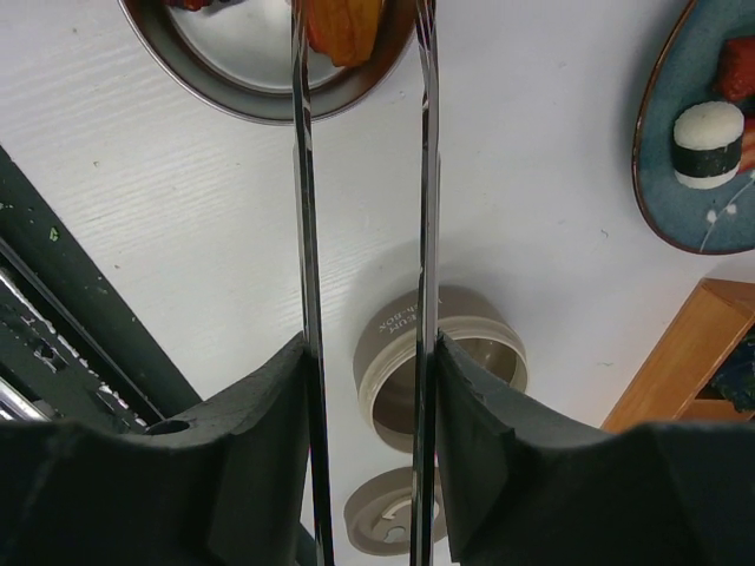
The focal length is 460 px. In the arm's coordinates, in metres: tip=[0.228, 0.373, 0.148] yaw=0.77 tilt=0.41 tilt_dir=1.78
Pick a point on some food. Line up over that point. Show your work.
Food: pixel (706, 150)
Going straight down, the gripper lands at: (319, 193)
Gap right in the image: about 0.210 m
Gap up in the image: about 0.025 m
Image right, in the arm's axes = (cos(yaw), sin(yaw)) = (cos(0.77), sin(0.77)) = (0.718, 0.696)
Image up, in the arm's axes = (-sin(yaw), cos(yaw)) = (-0.696, 0.718)
Move = gap right * image right + gap up * image up = 0.210 * (0.718, 0.696) + 0.025 * (-0.696, 0.718) = (0.133, 0.164) m
Target = tip + move = (0.228, 0.373) + (0.133, 0.164) = (0.361, 0.537) m
Distance to move = sqrt(0.133^2 + 0.164^2) = 0.211 m
Lined up before the move (within 0.02 m)? 0.211 >= 0.02, so no
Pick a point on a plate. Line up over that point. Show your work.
Plate: pixel (711, 223)
Going straight down, the gripper lands at: (319, 193)
Gap right in the image: about 0.261 m
Gap up in the image: about -0.033 m
Image right, in the arm's axes = (cos(yaw), sin(yaw)) = (cos(0.77), sin(0.77)) = (0.718, 0.696)
Image up, in the arm's axes = (-sin(yaw), cos(yaw)) = (-0.696, 0.718)
Move = gap right * image right + gap up * image up = 0.261 * (0.718, 0.696) + (-0.033) * (-0.696, 0.718) = (0.210, 0.158) m
Target = tip + move = (0.228, 0.373) + (0.210, 0.158) = (0.438, 0.531) m
Distance to move = sqrt(0.210^2 + 0.158^2) = 0.263 m
Lined up before the move (within 0.02 m)? 0.263 >= 0.02, so no
